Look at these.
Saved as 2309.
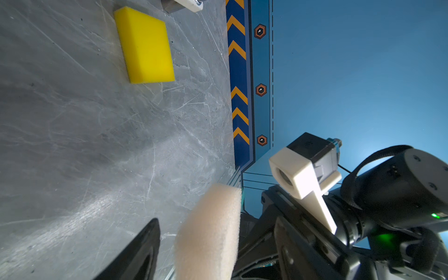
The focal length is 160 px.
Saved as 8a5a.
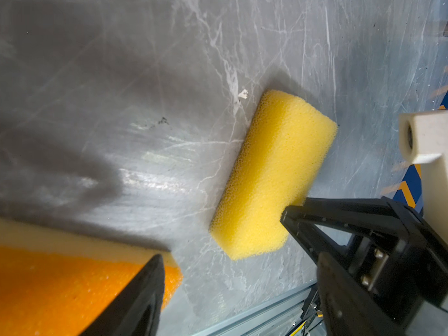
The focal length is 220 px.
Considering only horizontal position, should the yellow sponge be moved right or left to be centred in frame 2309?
Right
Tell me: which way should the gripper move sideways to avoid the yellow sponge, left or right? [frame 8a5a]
Left
